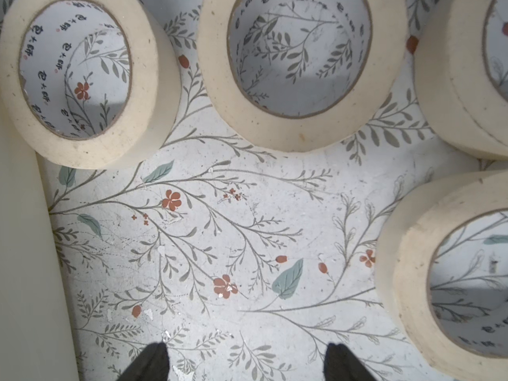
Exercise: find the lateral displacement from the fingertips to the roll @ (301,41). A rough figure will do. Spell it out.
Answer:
three centimetres to the right
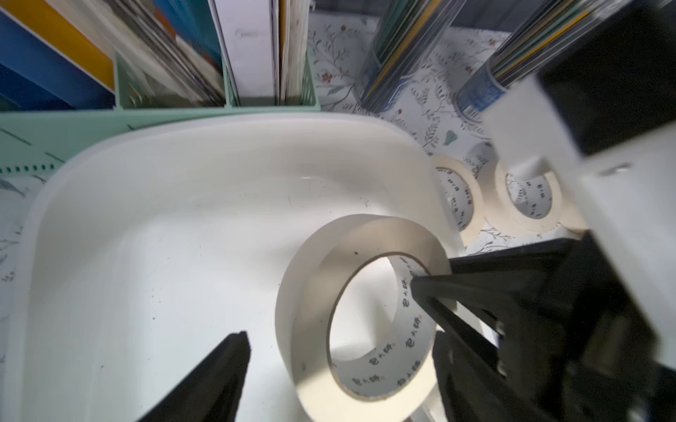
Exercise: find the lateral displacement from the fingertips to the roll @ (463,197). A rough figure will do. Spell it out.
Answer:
seventeen centimetres to the right
